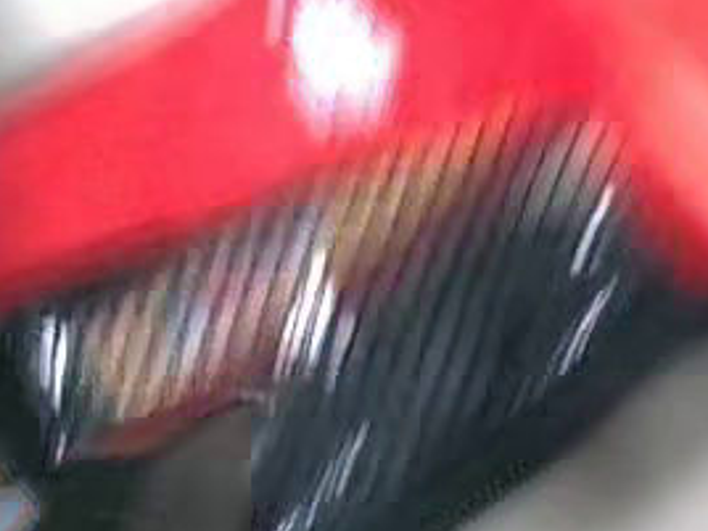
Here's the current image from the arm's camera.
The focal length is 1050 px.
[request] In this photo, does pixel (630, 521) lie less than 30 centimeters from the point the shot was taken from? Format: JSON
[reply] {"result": true}
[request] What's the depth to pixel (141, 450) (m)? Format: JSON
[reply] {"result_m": 0.084}
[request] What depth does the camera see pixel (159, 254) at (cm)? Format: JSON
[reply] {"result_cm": 18.8}
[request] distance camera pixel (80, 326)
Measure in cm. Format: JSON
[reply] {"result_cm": 18.8}
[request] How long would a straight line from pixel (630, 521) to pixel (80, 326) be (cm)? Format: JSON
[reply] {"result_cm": 10.0}
